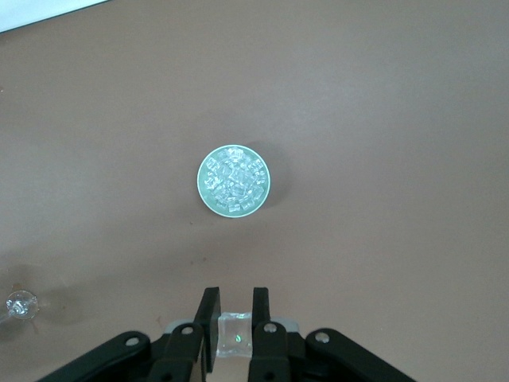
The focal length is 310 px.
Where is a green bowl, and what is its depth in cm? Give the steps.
Location: (215, 202)
Opposite edges: (197, 181), (270, 181)
Apparent span = 270 − 197 = 73 px
Physical span ≈ 13.5 cm
Depth = focal length × physical span / apparent span = 310 × 13.5 / 73 = 57.3 cm
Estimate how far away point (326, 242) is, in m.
0.626
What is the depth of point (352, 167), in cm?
60.4
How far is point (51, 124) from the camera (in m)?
0.615
